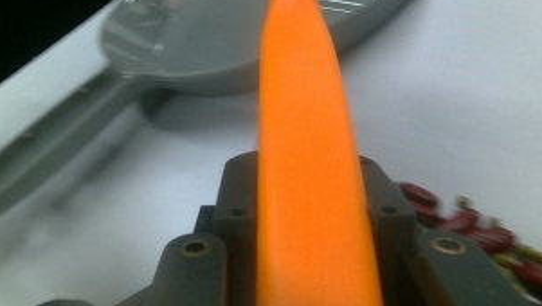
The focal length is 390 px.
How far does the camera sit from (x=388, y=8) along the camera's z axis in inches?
8.10

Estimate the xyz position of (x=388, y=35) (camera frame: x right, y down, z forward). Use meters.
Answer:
(0.061, -0.061, 0.206)

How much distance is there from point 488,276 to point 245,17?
0.764 feet

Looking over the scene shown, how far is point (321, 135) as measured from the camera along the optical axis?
0.276 feet

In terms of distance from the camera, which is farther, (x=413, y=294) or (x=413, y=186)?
(x=413, y=186)

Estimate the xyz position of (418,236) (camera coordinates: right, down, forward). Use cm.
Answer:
(2.8, 1.6, 7.3)

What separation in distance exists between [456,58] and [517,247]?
0.09 meters

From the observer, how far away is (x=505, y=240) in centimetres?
12.3

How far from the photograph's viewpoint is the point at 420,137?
159mm

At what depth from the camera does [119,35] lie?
0.24m

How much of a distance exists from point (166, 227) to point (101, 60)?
0.590 ft

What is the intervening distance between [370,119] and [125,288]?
126mm

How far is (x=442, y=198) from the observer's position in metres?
0.14

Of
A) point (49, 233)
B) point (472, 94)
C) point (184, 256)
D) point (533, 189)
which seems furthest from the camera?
point (49, 233)

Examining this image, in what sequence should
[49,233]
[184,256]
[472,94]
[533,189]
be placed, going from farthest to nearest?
[49,233], [472,94], [533,189], [184,256]

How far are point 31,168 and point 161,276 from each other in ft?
0.45

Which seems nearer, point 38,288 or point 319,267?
point 319,267

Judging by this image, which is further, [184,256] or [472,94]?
[472,94]

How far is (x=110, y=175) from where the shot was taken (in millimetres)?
204

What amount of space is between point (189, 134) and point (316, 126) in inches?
5.14

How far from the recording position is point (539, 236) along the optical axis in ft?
0.40

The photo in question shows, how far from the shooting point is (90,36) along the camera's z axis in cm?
32.7

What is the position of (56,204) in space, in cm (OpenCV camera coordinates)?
(-11.3, 2.7, 20.3)
